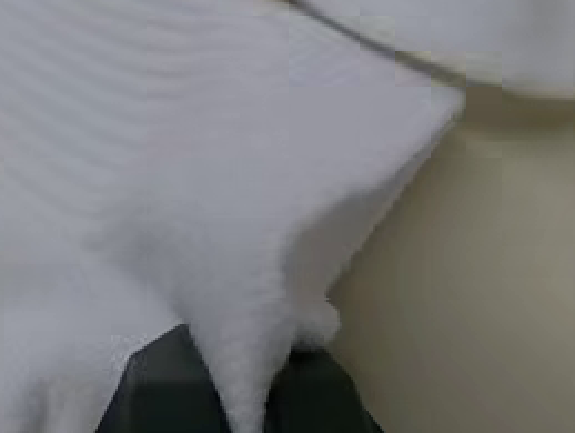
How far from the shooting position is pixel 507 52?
0.12 metres

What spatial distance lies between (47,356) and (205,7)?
0.181ft

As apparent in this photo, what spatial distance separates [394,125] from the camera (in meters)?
0.11

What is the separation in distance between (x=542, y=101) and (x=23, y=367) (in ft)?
0.25

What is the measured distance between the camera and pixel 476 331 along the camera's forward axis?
0.358 ft

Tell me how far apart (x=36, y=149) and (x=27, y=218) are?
0.037 feet

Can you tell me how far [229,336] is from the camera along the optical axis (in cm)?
7.7

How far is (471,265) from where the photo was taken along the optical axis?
11.2cm

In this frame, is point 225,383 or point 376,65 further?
point 376,65

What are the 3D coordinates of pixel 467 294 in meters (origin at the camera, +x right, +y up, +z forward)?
(0.021, -0.010, 0.111)

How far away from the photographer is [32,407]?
9.4 centimetres

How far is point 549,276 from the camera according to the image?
11.3 centimetres

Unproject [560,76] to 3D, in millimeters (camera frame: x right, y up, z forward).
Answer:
(35, 18, 122)

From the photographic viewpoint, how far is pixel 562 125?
0.12 meters

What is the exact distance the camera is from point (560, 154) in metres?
0.12

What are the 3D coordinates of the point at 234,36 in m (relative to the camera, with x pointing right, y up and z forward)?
(-0.008, 0.024, 0.120)

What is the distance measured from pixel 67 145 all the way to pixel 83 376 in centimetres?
3.7
